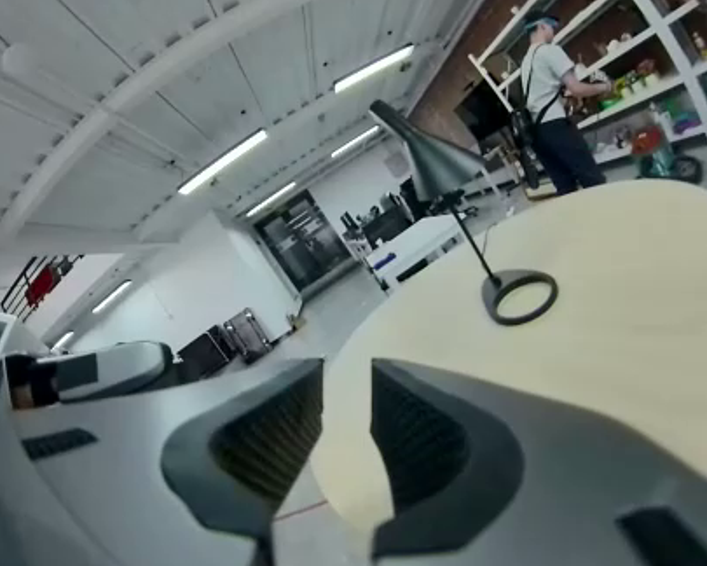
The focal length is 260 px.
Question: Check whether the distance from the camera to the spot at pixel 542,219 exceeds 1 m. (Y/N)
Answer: N

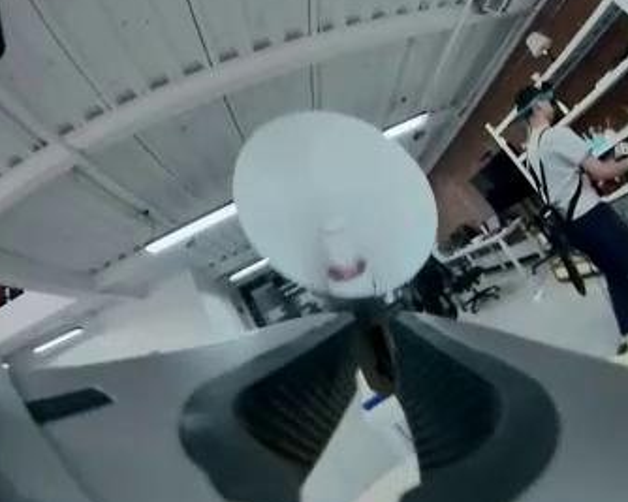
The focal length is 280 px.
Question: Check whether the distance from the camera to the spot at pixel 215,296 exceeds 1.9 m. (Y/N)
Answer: Y

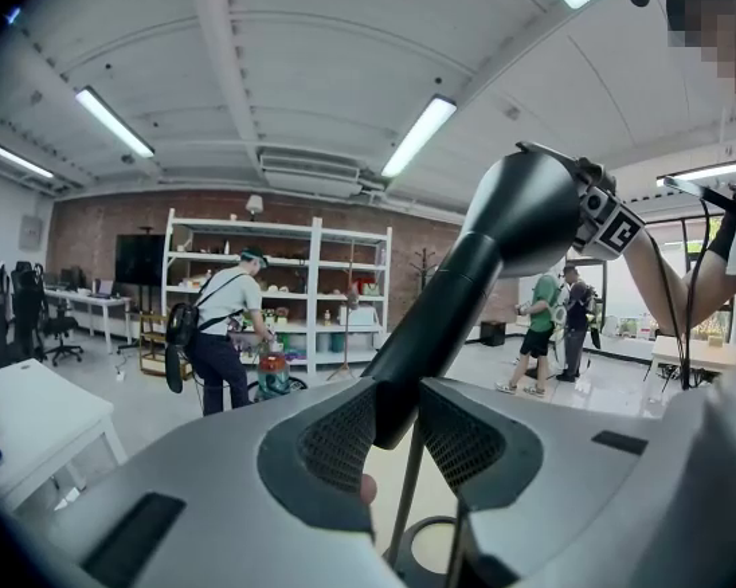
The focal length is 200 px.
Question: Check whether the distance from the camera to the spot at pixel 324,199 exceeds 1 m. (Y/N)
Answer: Y

